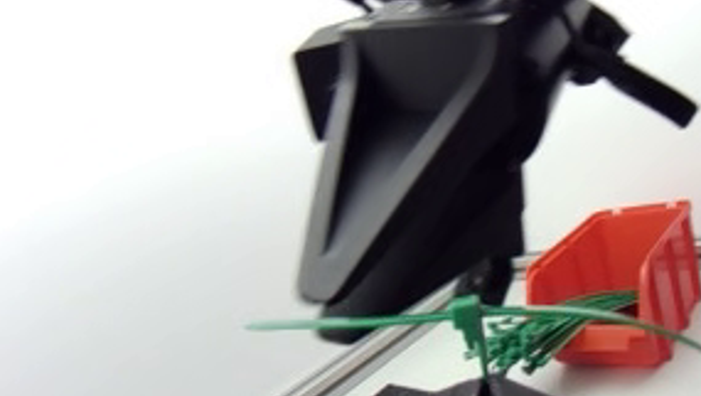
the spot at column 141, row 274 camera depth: 65.0 cm
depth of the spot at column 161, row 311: 65.9 cm
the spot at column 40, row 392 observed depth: 54.5 cm
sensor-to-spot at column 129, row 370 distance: 61.8 cm
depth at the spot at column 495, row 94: 14.2 cm
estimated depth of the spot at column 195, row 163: 71.7 cm
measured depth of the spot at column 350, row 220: 13.2 cm
